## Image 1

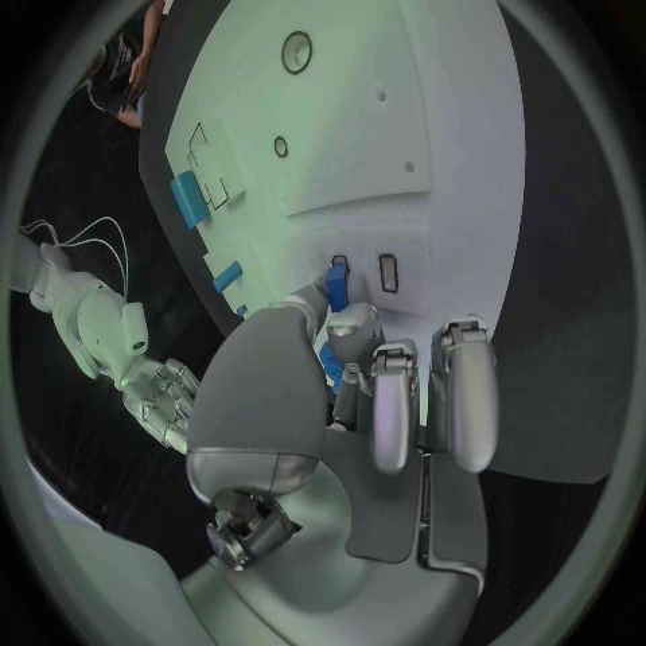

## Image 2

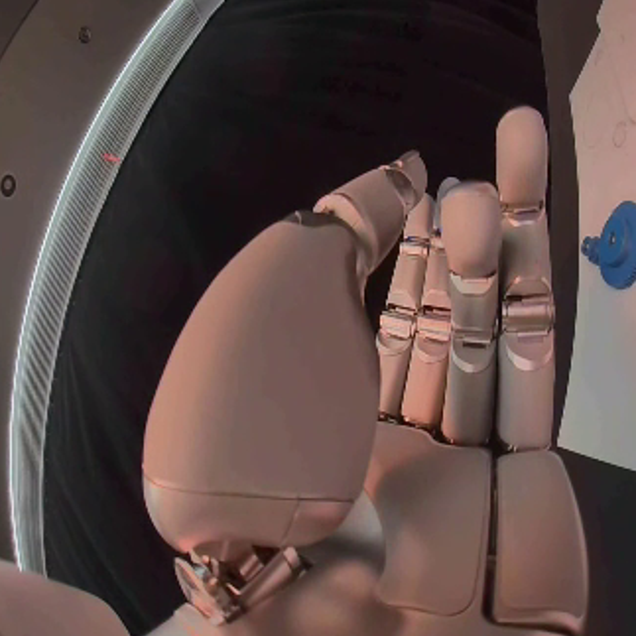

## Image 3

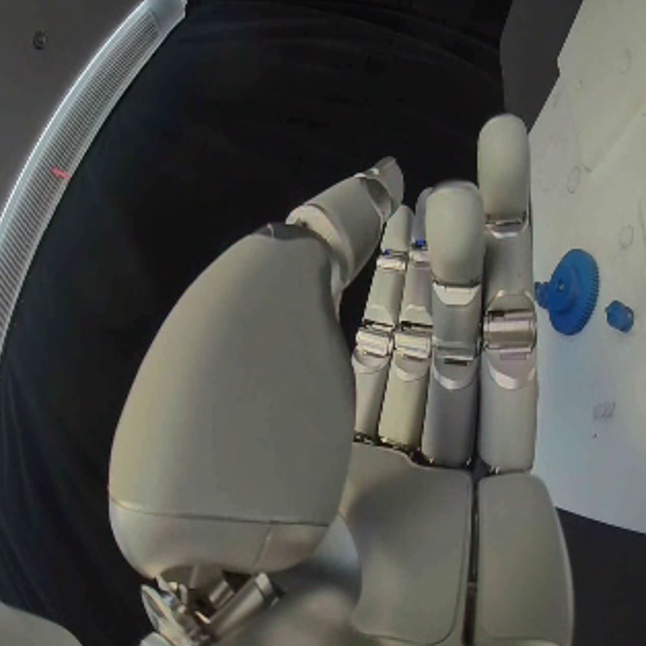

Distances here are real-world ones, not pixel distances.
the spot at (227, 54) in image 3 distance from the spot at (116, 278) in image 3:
0.834 meters
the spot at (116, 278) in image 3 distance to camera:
0.758 meters
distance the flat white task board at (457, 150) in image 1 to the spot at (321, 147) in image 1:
0.074 meters
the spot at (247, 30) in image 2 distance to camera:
0.896 meters
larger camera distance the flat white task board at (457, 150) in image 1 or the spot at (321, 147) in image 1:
the spot at (321, 147) in image 1
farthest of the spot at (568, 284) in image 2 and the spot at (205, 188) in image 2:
the spot at (205, 188) in image 2
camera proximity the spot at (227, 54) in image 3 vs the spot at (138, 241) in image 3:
the spot at (138, 241) in image 3
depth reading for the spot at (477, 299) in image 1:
0.092 meters
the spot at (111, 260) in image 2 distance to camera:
0.946 meters
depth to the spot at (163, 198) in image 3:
0.782 meters
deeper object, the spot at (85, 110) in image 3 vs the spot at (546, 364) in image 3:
the spot at (85, 110) in image 3
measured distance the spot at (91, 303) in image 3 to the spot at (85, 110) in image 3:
0.832 meters
